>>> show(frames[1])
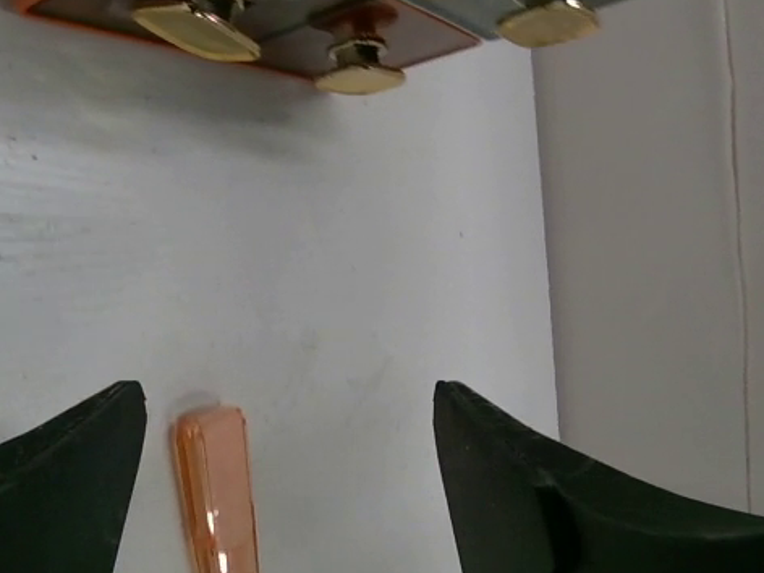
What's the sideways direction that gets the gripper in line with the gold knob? left
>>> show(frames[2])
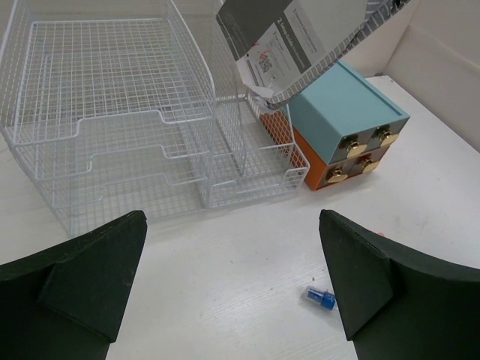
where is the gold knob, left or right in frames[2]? right
